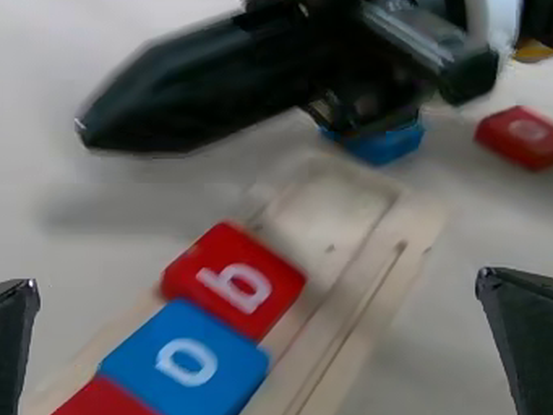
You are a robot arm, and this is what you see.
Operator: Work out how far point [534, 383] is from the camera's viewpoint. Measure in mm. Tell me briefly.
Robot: That's 91 mm.
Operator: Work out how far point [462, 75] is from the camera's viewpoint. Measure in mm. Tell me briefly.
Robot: That's 161 mm.
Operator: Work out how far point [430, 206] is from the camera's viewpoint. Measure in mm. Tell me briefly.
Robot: That's 232 mm.
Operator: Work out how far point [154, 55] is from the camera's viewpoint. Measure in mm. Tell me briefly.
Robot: That's 186 mm.
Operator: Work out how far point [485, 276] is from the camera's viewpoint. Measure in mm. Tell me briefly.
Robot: That's 108 mm.
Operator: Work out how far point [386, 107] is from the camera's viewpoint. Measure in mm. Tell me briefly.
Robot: That's 195 mm.
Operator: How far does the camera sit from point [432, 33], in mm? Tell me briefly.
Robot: Close to 167 mm.
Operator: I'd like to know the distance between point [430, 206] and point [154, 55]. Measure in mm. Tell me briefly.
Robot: About 109 mm apart.
